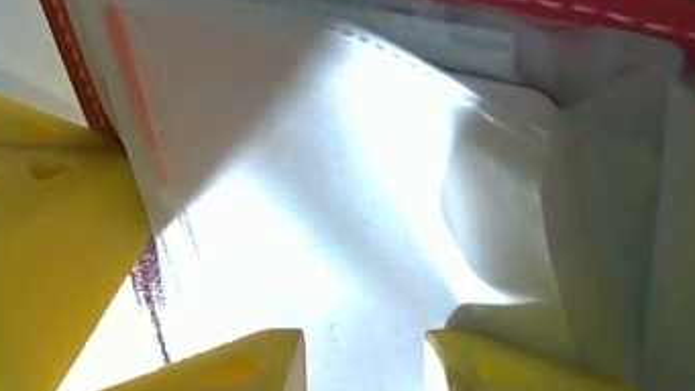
Prompt: is the credit cards seen at [129, 84] on the left or right of the robot's hand in this shot? Format: JSON
Response: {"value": "left"}

Prompt: Someone wants to drag the pale sleeve leaf seen at [363, 184] to the credit cards seen at [129, 84]. Do they drag it right or left in the picture? Format: JSON
Response: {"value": "left"}

Prompt: Against the credit cards seen at [129, 84], is the pale sleeve leaf seen at [363, 184] down or up in the picture? Format: JSON
Response: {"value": "down"}

Prompt: would the gripper's fingertips end up beyond the credit cards seen at [129, 84] after going 0.052m forward? Format: JSON
Response: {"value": true}

